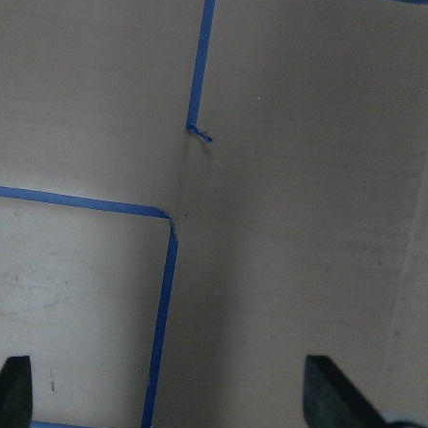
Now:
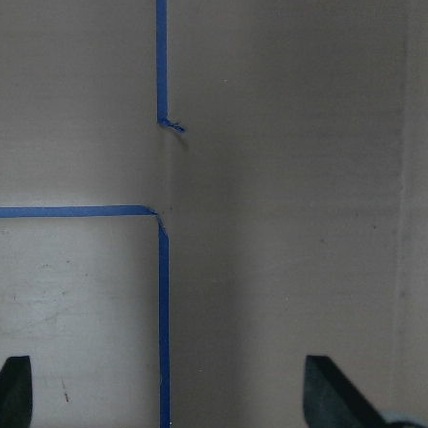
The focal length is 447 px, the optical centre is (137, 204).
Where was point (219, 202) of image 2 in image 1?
[233, 216]
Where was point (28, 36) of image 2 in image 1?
[72, 23]
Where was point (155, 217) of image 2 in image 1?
[169, 221]
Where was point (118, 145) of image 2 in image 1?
[143, 144]
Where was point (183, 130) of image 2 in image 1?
[210, 140]
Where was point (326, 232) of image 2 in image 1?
[332, 262]
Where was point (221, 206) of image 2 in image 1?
[234, 221]
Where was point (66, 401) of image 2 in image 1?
[52, 390]
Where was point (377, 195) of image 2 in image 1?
[387, 232]
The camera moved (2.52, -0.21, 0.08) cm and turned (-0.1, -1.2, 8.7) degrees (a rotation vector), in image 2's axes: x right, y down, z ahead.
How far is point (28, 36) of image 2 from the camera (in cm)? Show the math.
In image 1: (72, 23)
Lens distortion: small
Without the rotation = (72, 23) rotated by (0.1, 1.2, -8.7) degrees = (55, 34)
Shift in x = 55 - 28 = 27 px
Pixels from centre = 55 - 137 = -82 px
Depth = (focal length × move right - pixels from centre × move ahead) / shift = (447 × 2.52 - (-82) × 0.08) / 27 = (1126.44 - (-6.56)) / 27 = 1133 / 27 = 42.0 cm
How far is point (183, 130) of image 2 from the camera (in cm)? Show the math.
In image 1: (210, 140)
Lens distortion: small
Without the rotation = (210, 140) rotated by (0.1, 1.2, -8.7) degrees = (209, 128)
Shift in x = 209 - 183 = 26 px
Pixels from centre = 209 - 137 = 72 px
Depth = (focal length × move right - pixels from centre × move ahead) / shift = (447 × 2.52 - 72 × 0.08) / 26 = (1126.44 - 5.76) / 26 = 1120.68 / 26 = 43.1 cm
